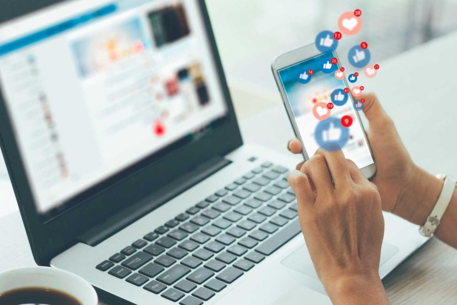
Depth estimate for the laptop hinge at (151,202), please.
89.2 cm
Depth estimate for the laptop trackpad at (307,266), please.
81.0 cm
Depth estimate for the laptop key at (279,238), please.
84.0 cm
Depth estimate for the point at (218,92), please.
95.9 cm
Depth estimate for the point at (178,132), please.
92.2 cm
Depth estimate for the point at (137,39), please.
87.4 cm
